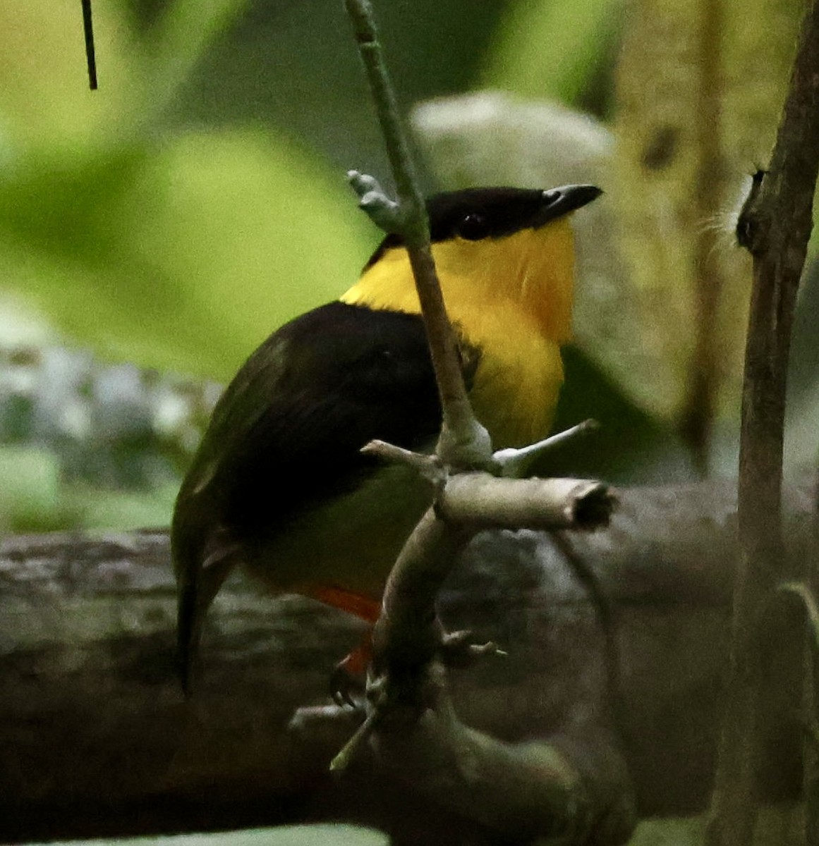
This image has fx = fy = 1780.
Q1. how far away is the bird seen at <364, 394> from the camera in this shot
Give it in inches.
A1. 12.1 inches.

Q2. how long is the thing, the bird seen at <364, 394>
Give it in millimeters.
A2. 111 millimeters.

